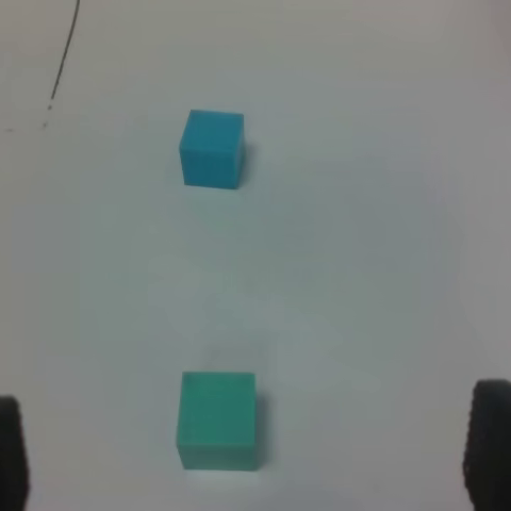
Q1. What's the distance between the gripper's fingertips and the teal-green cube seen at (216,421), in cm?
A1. 20

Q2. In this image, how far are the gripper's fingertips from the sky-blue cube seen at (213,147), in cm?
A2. 32

